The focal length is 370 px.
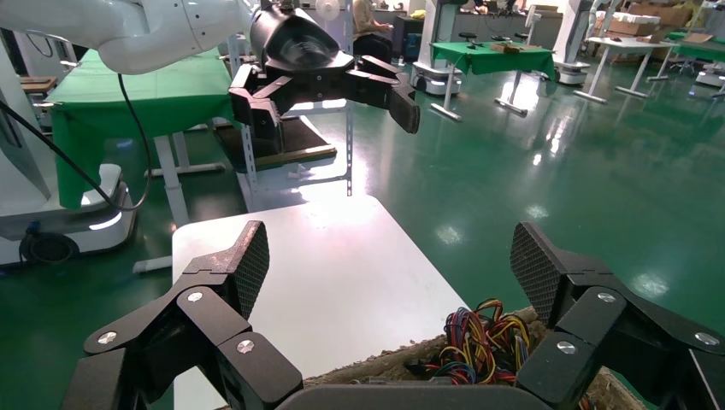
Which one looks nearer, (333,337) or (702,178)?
(333,337)

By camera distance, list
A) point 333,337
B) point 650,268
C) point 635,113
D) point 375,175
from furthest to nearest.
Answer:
point 635,113, point 375,175, point 650,268, point 333,337

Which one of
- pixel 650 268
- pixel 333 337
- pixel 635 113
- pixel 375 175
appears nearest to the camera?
pixel 333 337

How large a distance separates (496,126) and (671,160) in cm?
132.9

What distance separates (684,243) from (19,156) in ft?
10.218

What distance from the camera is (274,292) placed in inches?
30.11

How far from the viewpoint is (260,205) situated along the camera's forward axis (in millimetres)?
1764

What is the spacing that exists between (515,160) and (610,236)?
2.919ft

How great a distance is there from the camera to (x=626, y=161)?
9.160 feet

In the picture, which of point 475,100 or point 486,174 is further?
point 475,100

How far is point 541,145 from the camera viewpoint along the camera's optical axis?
2948 mm

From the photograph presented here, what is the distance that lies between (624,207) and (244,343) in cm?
272.4

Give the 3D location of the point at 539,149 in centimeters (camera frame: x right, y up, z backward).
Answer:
(136.3, 47.4, -290.6)

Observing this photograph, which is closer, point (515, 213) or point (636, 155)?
point (515, 213)

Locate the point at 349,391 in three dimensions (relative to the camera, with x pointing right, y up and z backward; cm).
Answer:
(-0.3, -3.2, -6.5)

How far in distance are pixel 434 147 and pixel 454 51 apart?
1.008m

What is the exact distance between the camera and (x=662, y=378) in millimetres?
90

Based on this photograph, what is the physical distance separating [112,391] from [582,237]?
7.587 ft

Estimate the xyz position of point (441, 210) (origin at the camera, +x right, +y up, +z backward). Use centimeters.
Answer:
(44.6, -0.6, -217.1)

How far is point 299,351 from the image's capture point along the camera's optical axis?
2.135 feet

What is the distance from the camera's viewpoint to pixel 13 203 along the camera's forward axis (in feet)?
4.955

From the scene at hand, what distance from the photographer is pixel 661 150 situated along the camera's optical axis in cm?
297.7

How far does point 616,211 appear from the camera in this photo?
2233 millimetres
